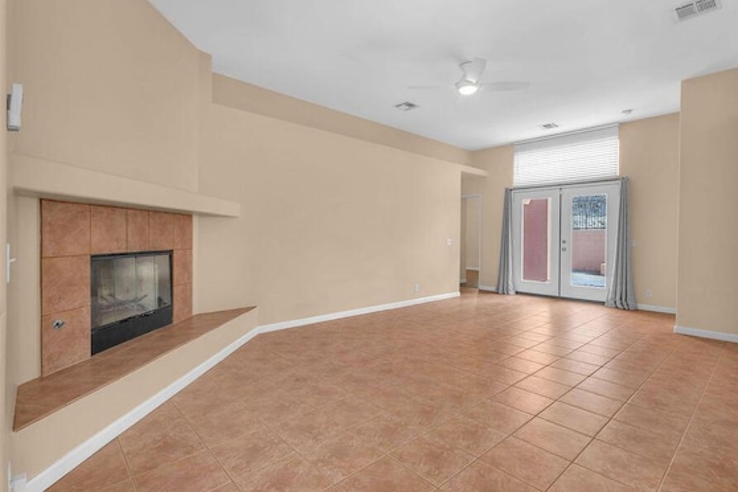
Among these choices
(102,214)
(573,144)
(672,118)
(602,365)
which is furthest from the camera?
(573,144)

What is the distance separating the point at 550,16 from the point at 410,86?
1.92 meters

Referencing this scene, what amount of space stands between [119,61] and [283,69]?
1.92 meters

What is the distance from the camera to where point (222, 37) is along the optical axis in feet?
12.4

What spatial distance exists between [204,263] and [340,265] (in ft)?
6.33

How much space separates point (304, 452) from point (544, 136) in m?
7.21

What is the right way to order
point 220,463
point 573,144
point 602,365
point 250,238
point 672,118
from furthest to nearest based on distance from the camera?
1. point 573,144
2. point 672,118
3. point 250,238
4. point 602,365
5. point 220,463

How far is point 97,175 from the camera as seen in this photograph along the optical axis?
2338 millimetres

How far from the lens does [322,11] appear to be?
3.29 metres

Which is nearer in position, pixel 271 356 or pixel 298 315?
pixel 271 356

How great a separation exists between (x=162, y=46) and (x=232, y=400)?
126 inches

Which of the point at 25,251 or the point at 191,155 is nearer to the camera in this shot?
the point at 25,251

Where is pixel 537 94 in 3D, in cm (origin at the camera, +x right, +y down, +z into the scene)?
(235, -211, 507)

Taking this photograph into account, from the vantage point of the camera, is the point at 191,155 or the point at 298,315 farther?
the point at 298,315

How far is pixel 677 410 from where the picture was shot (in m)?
2.61

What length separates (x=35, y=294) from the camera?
2.37 m

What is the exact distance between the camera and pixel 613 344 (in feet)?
13.8

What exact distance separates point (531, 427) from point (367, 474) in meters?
1.15

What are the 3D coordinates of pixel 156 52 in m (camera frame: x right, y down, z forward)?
(-1.92, -1.75, 3.36)

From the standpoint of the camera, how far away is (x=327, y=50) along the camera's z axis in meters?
4.01

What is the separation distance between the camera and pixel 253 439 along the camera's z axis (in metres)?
2.28

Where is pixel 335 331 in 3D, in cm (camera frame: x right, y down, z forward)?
(-43, 110, 478)

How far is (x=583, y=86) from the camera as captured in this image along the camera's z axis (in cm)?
479
